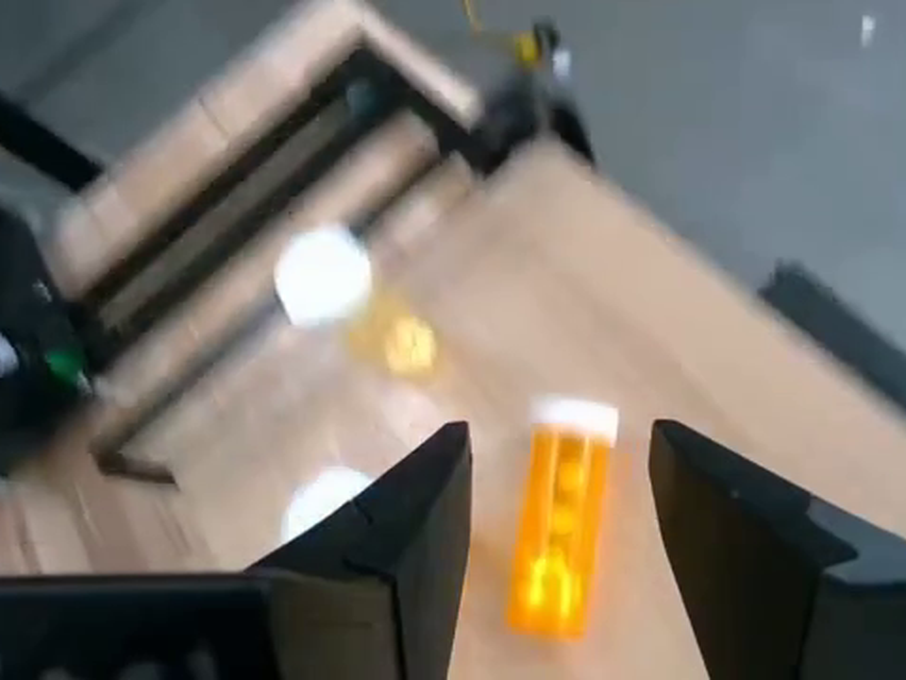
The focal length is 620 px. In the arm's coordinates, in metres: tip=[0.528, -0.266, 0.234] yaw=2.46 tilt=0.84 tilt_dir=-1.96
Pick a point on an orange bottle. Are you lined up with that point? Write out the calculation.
Orange bottle: pixel (559, 524)
Spot straight below the gripper: (633, 517)
Offset right in the image ~ -0.020 m
Offset up in the image ~ -0.003 m
Image right, in the arm's axes = (cos(yaw), sin(yaw)) = (cos(2.46), sin(2.46)) = (-0.777, 0.630)
Image up, in the arm's axes = (-sin(yaw), cos(yaw)) = (-0.630, -0.777)
Move = offset right * image right + offset up * image up = -0.020 * (-0.777, 0.630) + (-0.003) * (-0.630, -0.777) = (0.017, -0.010) m
Target = tip + move = (0.528, -0.266) + (0.017, -0.010) = (0.545, -0.276) m
Distance to move = sqrt(0.017**2 + (-0.010)**2) = 0.01972 m
Lined up (within 0.02 m)? 0.01972 < 0.02, so yes
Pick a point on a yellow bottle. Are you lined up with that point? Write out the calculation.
Yellow bottle: pixel (342, 293)
Spot straight below the gripper: (633, 517)
Offset right in the image ~ -0.065 m
Offset up in the image ~ 0.052 m
Image right, in the arm's axes = (cos(yaw), sin(yaw)) = (cos(2.46), sin(2.46)) = (-0.777, 0.630)
Image up, in the arm's axes = (-sin(yaw), cos(yaw)) = (-0.630, -0.777)
Move = offset right * image right + offset up * image up = -0.065 * (-0.777, 0.630) + 0.052 * (-0.630, -0.777) = (0.018, -0.081) m
Target = tip + move = (0.528, -0.266) + (0.018, -0.081) = (0.546, -0.347) m
Distance to move = sqrt(0.018**2 + (-0.081)**2) = 0.083 m
Lined up (within 0.02 m)? 0.083 >= 0.02, so no
